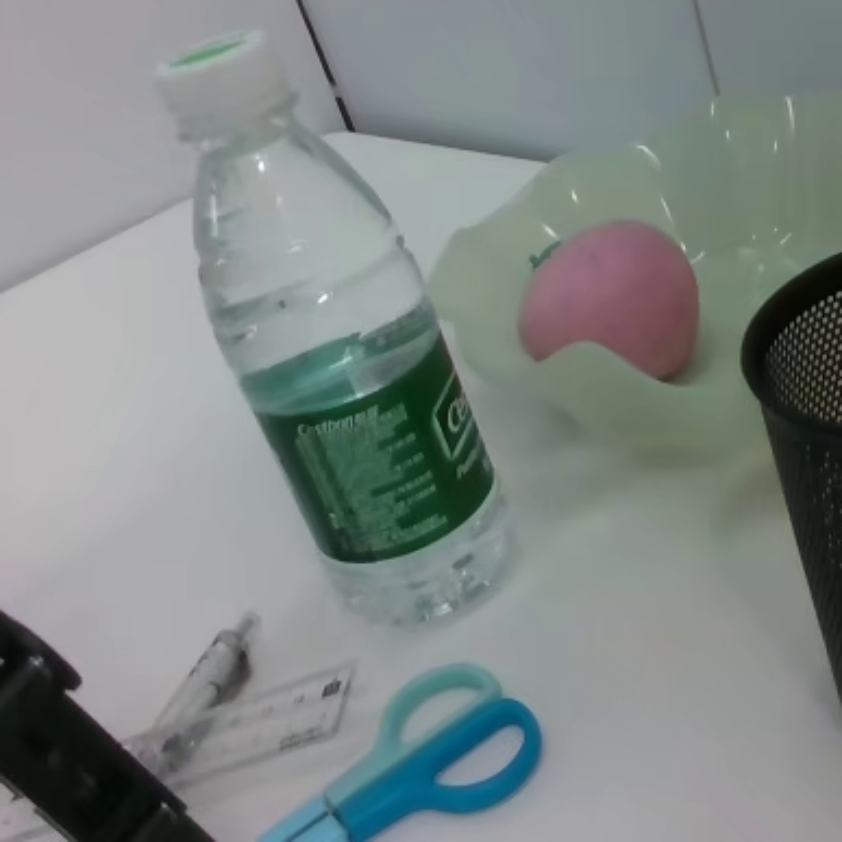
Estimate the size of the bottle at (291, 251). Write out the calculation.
True size ≈ 17.7 cm
Edges: (194, 51), (463, 605)
Size in pixels = √((463 − 194)² + (605 − 51)²) = 616 px
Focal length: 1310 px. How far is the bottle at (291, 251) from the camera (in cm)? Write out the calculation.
Distance from the camera = focal length × true size ÷ size in pixels = 1310 × 17.7 ÷ 616 = 37.6 cm
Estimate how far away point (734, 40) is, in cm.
57.2
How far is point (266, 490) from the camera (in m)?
0.500
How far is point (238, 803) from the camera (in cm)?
35.5
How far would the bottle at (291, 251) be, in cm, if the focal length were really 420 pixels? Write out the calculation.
Distance from the camera = focal length × true size ÷ size in pixels = 420 × 17.7 ÷ 616 = 12.1 cm
